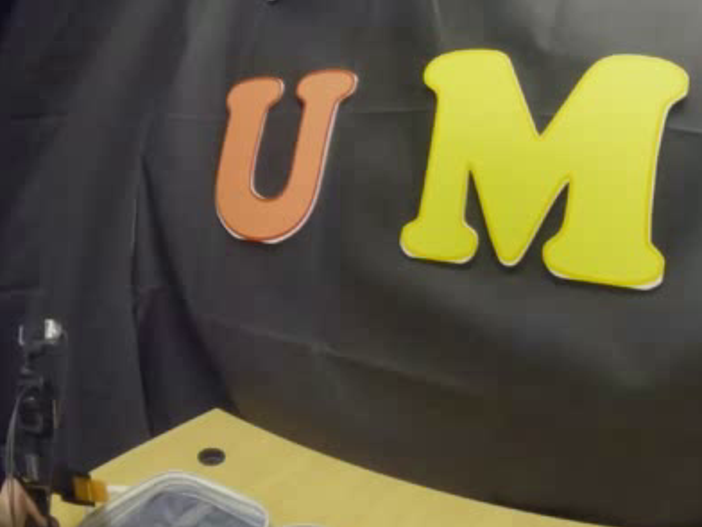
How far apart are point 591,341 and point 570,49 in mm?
441

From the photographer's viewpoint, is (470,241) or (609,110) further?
(470,241)

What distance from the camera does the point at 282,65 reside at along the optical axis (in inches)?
39.88

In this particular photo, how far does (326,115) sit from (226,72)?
13.90 inches

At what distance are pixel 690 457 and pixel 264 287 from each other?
0.750 meters

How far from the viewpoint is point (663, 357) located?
0.573 metres

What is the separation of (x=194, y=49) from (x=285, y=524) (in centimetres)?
105.4

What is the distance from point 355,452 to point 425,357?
248 mm

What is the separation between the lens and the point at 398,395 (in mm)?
818

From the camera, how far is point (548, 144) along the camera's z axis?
676 mm

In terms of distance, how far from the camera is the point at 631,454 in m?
0.616

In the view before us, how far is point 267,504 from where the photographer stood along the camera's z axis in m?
0.759

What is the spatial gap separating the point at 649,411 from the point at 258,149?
0.817 meters

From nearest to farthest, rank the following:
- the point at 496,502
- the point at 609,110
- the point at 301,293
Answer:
the point at 609,110 → the point at 496,502 → the point at 301,293

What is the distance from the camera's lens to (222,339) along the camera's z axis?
107.9cm

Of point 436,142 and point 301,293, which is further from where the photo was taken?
point 301,293

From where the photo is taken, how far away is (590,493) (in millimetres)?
656

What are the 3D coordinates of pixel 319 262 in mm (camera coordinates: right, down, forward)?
(-52, -2, 919)

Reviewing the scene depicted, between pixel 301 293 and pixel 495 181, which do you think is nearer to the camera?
pixel 495 181

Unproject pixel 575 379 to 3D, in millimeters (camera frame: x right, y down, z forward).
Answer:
(273, 164, 643)

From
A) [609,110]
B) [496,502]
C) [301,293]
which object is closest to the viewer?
[609,110]

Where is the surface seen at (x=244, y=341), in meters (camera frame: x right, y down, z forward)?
(-0.207, 0.152, 1.039)

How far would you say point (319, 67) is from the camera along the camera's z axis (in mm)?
957
